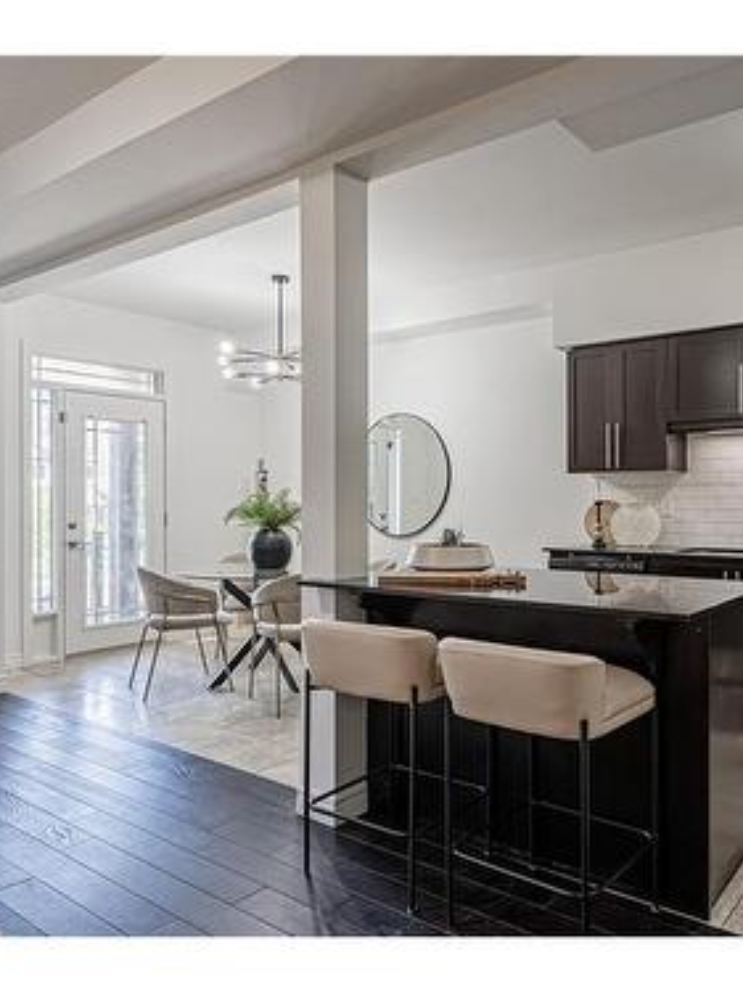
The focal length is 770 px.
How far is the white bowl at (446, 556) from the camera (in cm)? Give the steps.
Edge pixels: (410, 556), (493, 556)
Real size ≈ 32.6 cm
Size in the image = 493 - 410 = 83 px
Distance = focal length × real size / size in the image = 770 × 32.6 / 83 = 302.4 cm
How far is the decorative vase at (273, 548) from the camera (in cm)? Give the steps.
Edge pixels: (271, 527), (271, 574)
Real size ≈ 29.8 cm
Size in the image = 574 - 527 = 47 px
Distance = focal length × real size / size in the image = 770 × 29.8 / 47 = 488.2 cm
